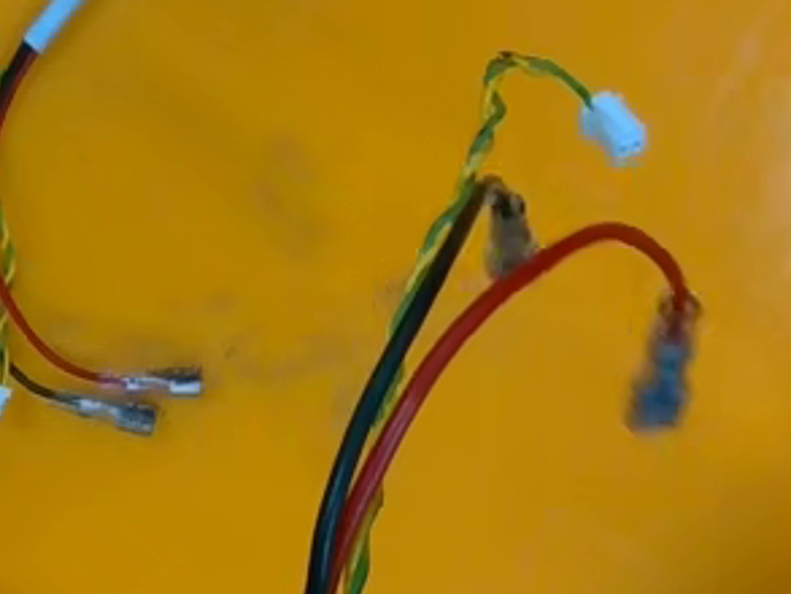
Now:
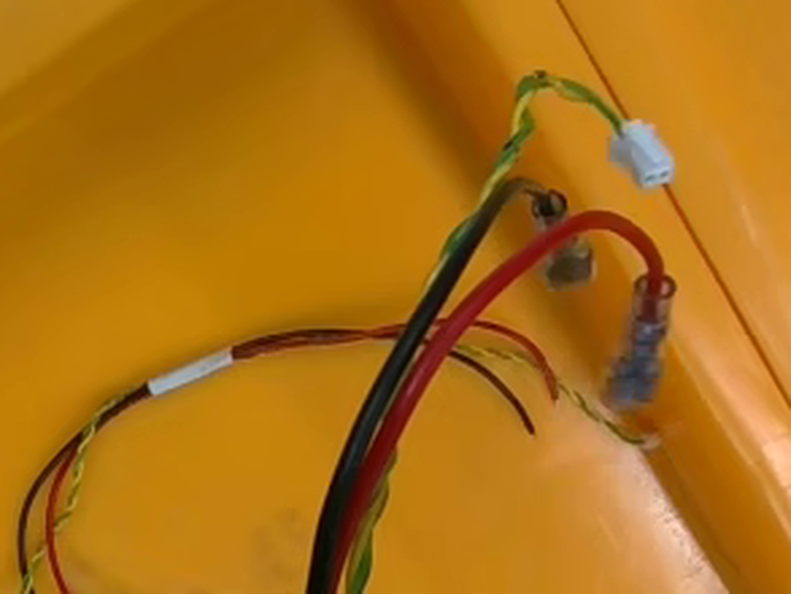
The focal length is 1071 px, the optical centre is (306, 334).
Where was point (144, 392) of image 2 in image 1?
[26, 54]
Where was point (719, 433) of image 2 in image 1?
out of view
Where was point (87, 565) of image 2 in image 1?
[65, 311]
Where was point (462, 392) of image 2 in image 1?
out of view
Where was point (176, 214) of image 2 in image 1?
out of view
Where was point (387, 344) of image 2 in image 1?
out of view
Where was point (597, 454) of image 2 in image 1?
out of view
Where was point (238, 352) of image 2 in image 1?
out of view
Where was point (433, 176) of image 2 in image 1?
out of view
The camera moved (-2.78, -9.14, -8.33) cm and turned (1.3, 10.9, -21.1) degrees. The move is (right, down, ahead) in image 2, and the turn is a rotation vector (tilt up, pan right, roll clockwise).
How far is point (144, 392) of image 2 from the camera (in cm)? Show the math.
Match in image 1: (26, 54)
Lens distortion: small
Corrected for the turn = (26, 54) rotated by (-1.3, -10.9, 21.1) degrees = (-72, -61)
Shift in y = -61 − 392 = -453 px
Pixels from centre = -61 − 334 = -395 px
Depth = (focal length × move down − pixels from centre × move ahead) / shift = (1071 × (-9.14) − (-395) × (-8.33)) / (-453) = (-9788.94 − 3290.35) / (-453) = -13079.29 / (-453) = 28.9 cm
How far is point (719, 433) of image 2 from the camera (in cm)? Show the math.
Match in image 1: out of view, so can't triangulate
Estimated depth ≈ 23.0 cm
